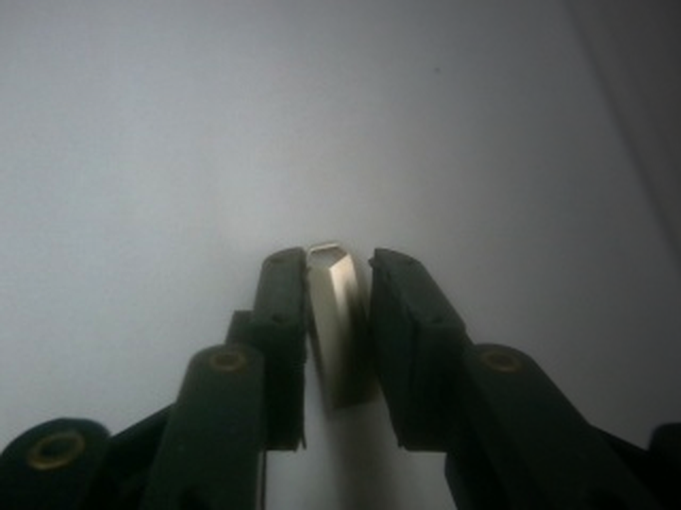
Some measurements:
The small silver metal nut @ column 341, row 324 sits 9 centimetres from the camera.
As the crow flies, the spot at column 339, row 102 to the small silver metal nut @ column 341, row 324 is 7 centimetres.
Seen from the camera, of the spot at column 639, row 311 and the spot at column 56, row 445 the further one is the spot at column 639, row 311.
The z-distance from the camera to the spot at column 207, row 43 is 13 centimetres.
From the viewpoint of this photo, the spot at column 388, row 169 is 13 centimetres away.
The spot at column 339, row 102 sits 13 centimetres from the camera.
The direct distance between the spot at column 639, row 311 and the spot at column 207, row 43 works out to 14 centimetres.
